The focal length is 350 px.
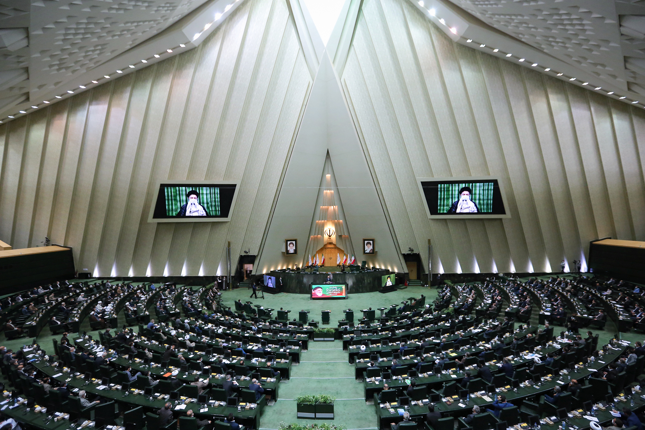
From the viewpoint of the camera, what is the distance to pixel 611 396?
23.3ft

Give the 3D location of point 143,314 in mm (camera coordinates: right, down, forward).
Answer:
(-8222, 4571, 16433)

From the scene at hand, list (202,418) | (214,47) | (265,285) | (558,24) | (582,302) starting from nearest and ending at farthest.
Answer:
(202,418), (558,24), (582,302), (214,47), (265,285)

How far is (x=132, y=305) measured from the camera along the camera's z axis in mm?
17804

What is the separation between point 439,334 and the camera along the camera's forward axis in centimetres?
1243

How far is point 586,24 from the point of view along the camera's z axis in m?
10.7

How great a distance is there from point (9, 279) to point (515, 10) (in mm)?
28084

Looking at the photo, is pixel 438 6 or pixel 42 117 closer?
pixel 438 6

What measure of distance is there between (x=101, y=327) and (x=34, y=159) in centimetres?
1306

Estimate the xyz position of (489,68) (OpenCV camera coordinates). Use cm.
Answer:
(929, -815, 1951)

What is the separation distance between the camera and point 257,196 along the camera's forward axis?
25.3m

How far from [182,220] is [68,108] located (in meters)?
9.03

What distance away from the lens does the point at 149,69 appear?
20.7m

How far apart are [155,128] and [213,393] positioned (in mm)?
18361

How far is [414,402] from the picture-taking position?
7.88m

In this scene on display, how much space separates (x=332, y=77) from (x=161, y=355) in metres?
19.7

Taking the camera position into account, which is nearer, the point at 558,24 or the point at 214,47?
the point at 558,24

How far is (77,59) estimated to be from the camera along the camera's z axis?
14.5 m

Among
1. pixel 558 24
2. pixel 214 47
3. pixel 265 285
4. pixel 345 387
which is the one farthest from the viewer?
pixel 265 285

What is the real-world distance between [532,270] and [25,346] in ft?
90.9

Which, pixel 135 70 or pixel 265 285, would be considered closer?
pixel 135 70

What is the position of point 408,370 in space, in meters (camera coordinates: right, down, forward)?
(2.33, 4.23, 9.52)

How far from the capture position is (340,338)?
557 inches
